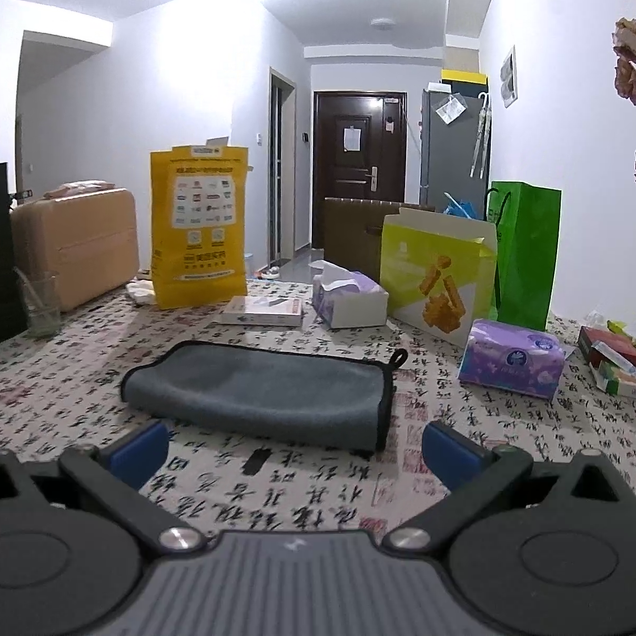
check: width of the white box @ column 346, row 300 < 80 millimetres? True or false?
false
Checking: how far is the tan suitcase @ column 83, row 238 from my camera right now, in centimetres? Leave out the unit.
69.6
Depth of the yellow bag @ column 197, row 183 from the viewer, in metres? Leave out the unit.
0.630
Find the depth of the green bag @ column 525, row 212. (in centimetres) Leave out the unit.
51.7
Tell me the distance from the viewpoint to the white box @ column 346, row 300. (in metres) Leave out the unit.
0.627
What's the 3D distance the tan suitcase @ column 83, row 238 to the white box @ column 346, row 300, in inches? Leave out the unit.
21.2
